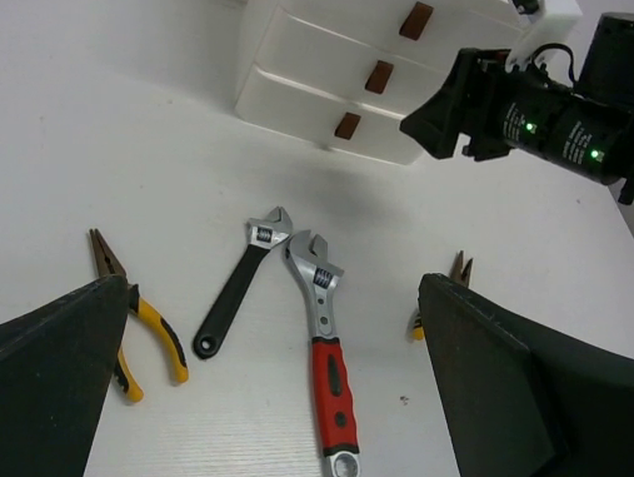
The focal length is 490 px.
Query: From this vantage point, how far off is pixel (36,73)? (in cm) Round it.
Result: That's 50 cm.
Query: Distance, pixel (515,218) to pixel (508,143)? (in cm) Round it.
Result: Just about 32 cm.
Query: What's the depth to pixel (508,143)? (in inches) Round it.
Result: Close to 17 in.
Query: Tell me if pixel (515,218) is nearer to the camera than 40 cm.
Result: No.
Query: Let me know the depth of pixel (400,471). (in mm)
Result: Estimated at 448 mm.
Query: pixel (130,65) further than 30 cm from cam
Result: Yes.
